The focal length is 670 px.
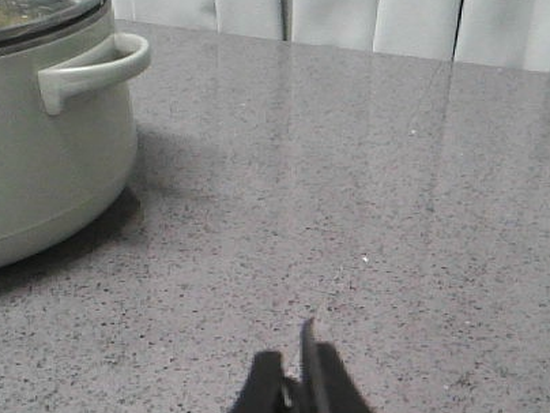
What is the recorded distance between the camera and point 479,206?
0.476 metres

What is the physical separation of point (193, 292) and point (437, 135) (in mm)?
289

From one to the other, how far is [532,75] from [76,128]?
51.3 centimetres

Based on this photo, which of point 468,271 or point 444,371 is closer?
point 444,371

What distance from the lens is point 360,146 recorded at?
55.6 cm

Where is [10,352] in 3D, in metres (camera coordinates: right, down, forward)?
(-0.135, 0.074, 0.345)

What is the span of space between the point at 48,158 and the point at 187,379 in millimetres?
143

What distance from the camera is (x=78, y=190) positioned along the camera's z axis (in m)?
0.394

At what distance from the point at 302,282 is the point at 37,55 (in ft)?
0.624

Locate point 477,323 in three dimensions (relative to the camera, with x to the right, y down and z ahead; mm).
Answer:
(111, 64, 367)

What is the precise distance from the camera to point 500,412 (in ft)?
1.026

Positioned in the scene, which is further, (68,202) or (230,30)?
(230,30)

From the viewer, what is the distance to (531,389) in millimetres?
326

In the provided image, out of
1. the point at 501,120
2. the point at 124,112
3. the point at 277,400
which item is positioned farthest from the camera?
the point at 501,120

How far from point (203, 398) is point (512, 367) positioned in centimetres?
15.6

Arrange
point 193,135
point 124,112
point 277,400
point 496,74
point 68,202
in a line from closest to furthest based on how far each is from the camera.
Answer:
point 277,400 → point 68,202 → point 124,112 → point 193,135 → point 496,74

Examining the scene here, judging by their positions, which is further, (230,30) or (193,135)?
(230,30)

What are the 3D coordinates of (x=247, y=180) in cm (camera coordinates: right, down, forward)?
(-2.1, -1.9, 50.3)

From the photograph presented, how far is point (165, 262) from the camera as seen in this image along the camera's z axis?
1.354 feet

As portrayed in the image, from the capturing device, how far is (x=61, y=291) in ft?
1.272

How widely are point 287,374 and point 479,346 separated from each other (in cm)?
27.5

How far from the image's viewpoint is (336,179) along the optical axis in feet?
1.663

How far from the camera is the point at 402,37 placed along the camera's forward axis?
75.3cm
